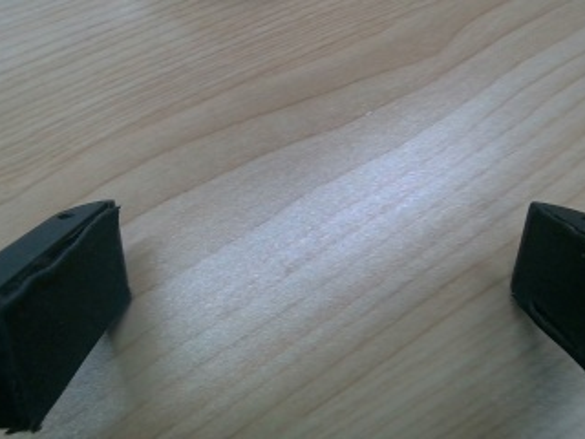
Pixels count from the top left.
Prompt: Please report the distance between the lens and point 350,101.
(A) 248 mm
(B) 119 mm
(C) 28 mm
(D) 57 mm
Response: B

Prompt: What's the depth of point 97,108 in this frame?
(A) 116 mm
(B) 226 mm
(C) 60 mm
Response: A

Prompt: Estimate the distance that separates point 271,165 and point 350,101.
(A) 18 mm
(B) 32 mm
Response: B

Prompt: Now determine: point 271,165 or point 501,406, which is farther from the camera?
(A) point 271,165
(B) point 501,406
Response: A

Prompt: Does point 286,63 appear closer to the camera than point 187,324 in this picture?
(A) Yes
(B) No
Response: B

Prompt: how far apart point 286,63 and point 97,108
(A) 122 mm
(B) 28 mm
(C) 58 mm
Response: C

